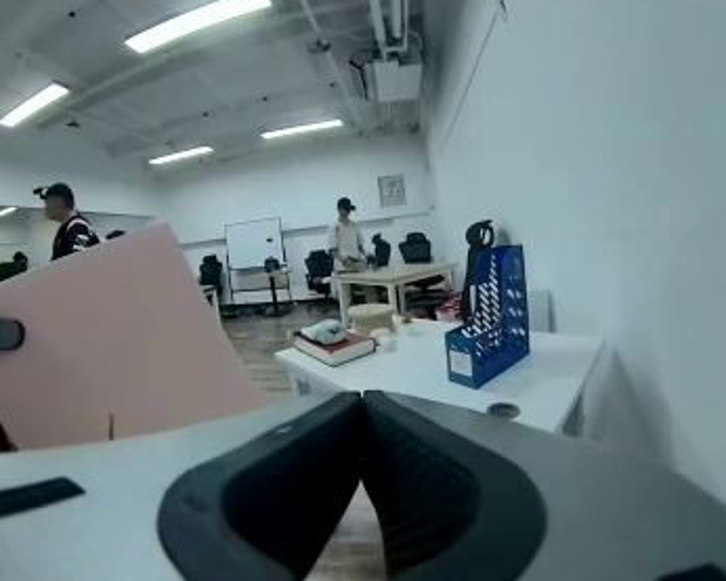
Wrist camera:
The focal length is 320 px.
What distance separates the spot at pixel (181, 112) from the camera? about 4.25 m
Not the pixel distance, the real one: how far is the spot at pixel (567, 179) from the spot at pixel (263, 72)? about 4.18 m
What's the camera depth reading for the spot at pixel (567, 179)? about 0.97 m
What's the as-the-crow-flies distance from the spot at pixel (521, 399) to the spot at pixel (181, 112)? about 5.81 m
Give me the range from the camera to the spot at pixel (521, 399). about 0.64 m
What's the depth to the spot at pixel (263, 72)? about 3.53 m
